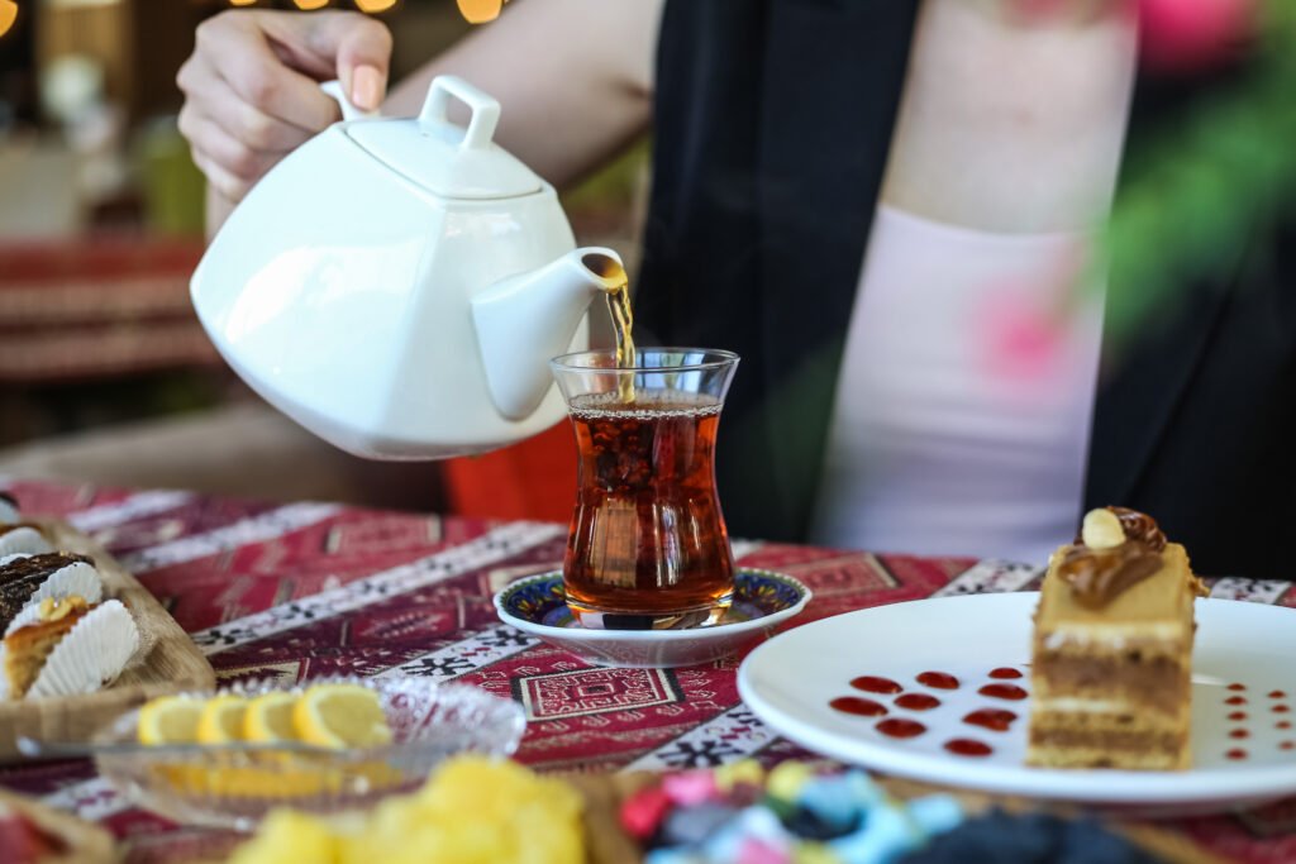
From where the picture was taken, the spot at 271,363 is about 85 centimeters away.
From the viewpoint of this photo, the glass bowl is 63 centimeters away.
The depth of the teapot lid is 87 centimeters.
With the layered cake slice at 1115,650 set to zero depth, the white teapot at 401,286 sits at 15 centimeters.
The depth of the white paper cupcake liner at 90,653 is 74 centimeters.
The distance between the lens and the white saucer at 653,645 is 77 centimeters.
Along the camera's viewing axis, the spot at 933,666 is 76 centimeters out.
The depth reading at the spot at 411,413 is 84 centimeters.
